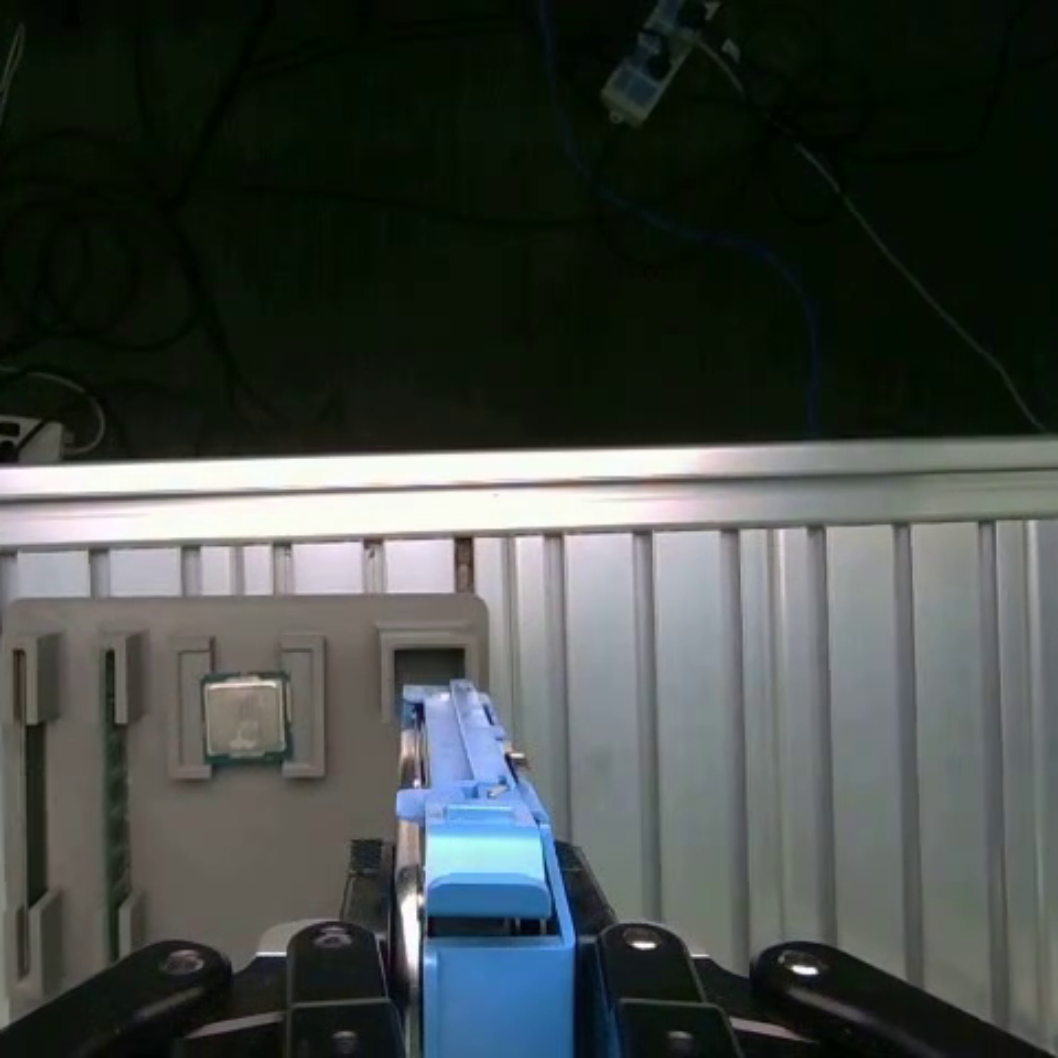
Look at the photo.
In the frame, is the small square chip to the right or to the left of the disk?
left
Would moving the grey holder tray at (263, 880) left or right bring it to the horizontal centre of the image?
right
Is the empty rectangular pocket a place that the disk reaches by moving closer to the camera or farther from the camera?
farther
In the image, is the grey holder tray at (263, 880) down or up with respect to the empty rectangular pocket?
down
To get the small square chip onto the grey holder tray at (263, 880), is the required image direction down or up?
down
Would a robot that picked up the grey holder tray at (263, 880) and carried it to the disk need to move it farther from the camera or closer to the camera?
closer
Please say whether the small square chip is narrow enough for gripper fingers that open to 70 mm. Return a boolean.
true
